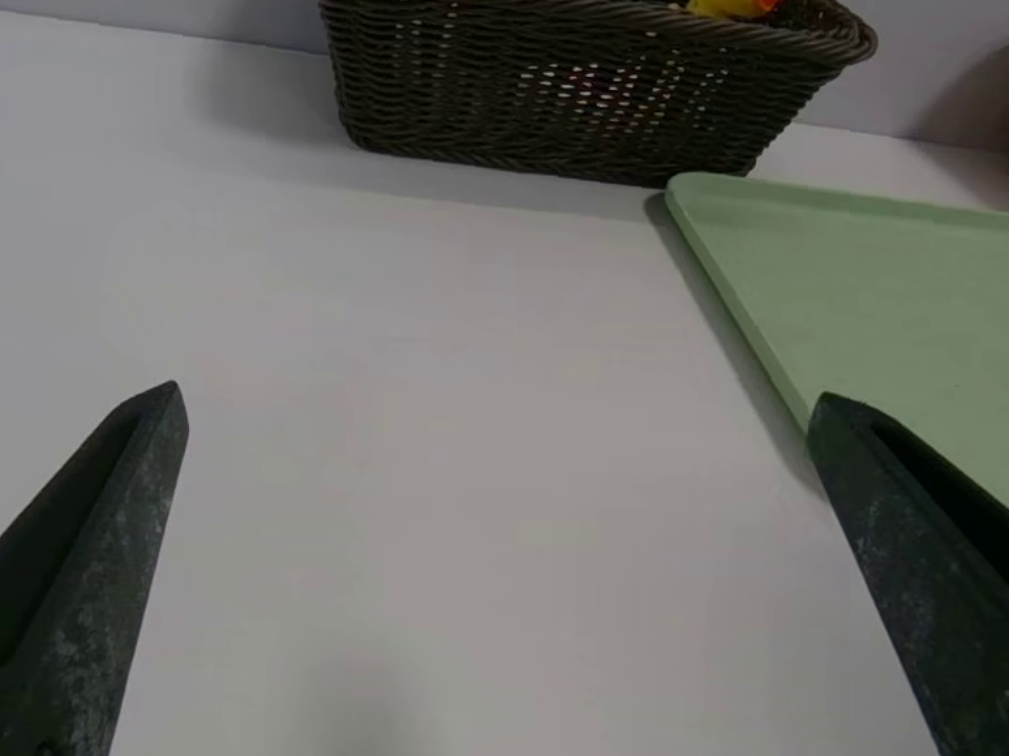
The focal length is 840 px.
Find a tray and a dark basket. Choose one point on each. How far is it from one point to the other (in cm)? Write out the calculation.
Tray: pixel (967, 339), depth ≈ 39.1 cm
Dark basket: pixel (576, 85), depth ≈ 42.8 cm
Difference across the image ≈ 22.2 cm
Depth difference = 42.8 - 39.1 = 3.7 cm
Total distance = sqrt(difference across the image^2 + depth difference^2) = sqrt(22.2^2 + 3.7^2) = 22.5 cm
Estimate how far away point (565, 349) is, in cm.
33.7
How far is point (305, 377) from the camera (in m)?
0.299
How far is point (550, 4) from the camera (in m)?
0.380
